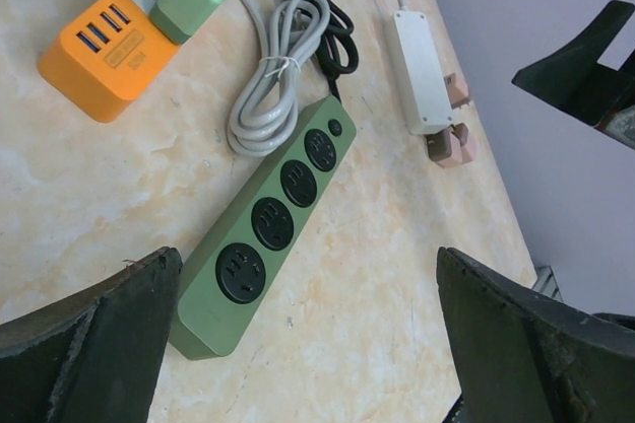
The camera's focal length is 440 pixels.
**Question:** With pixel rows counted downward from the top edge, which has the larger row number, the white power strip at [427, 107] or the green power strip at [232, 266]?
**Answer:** the green power strip

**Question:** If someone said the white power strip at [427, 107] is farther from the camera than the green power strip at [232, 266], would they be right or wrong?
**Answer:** right

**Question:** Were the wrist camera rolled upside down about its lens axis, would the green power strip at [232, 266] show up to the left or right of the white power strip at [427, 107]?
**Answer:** right

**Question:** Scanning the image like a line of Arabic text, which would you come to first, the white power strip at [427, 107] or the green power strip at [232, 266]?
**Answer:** the white power strip

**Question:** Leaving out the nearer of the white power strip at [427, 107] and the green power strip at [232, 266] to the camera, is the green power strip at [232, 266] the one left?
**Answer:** no

